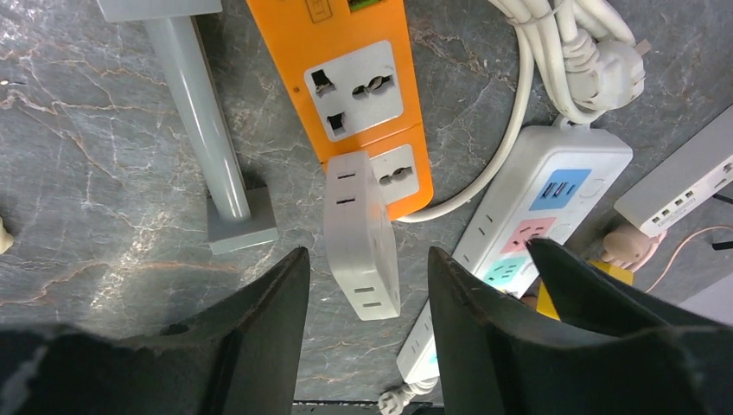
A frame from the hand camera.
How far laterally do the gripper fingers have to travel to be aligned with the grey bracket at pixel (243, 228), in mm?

Left by 59 mm

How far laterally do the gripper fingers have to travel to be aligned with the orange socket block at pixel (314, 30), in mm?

Left by 17 mm

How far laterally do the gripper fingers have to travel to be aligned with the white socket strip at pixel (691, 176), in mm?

Right by 262 mm

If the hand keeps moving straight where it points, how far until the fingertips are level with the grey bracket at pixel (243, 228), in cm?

2.5 cm

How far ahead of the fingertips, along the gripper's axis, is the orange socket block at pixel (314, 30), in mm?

43 mm

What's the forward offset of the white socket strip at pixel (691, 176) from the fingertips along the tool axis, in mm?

129 mm

